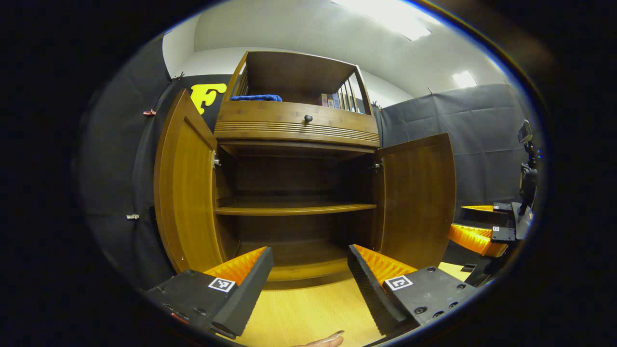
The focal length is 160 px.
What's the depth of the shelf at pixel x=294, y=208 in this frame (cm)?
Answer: Approx. 47.8 centimetres
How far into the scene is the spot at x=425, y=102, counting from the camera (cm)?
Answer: Approx. 90.1 centimetres
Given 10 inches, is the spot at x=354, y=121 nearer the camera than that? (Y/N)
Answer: N
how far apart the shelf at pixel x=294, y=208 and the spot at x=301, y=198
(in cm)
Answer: Approx. 34.9 centimetres
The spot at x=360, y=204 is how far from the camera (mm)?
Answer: Approx. 538 millimetres
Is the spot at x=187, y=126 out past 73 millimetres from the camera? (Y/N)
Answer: Y
